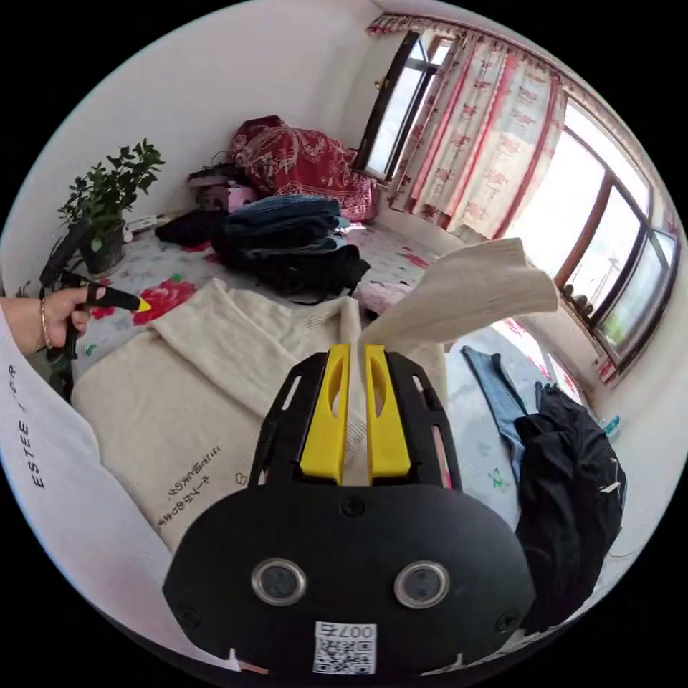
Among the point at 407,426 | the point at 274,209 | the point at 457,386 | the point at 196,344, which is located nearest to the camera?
the point at 407,426

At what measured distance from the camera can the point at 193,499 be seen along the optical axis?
0.571ft

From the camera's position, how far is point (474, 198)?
0.918m

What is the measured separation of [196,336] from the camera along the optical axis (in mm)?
310

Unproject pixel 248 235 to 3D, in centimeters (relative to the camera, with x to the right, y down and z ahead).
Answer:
(-23.5, -28.3, 40.8)

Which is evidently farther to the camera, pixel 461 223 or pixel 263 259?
pixel 461 223

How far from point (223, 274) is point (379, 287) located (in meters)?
0.457

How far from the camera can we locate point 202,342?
1.013 feet

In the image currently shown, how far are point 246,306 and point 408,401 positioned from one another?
0.423 metres

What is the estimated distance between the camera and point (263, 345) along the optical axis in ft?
1.147

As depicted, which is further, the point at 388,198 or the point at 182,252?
the point at 388,198

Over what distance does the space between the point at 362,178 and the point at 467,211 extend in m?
0.743

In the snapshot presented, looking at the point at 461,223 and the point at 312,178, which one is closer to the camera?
the point at 312,178

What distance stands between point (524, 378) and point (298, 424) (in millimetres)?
1012

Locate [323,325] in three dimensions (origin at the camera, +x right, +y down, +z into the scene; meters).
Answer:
(-0.051, -0.064, 0.471)

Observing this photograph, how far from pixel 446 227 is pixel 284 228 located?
128.7 centimetres

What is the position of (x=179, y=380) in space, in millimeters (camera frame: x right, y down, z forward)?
(-275, 48, 265)

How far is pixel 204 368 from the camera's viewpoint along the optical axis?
286 mm

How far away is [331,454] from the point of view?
6.3 centimetres

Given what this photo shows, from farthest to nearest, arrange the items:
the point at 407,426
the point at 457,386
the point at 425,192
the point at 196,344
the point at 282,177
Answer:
the point at 425,192 > the point at 282,177 > the point at 457,386 > the point at 196,344 > the point at 407,426

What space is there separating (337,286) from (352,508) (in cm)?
49.6

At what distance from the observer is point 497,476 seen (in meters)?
0.335

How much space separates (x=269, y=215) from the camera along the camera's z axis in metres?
0.394
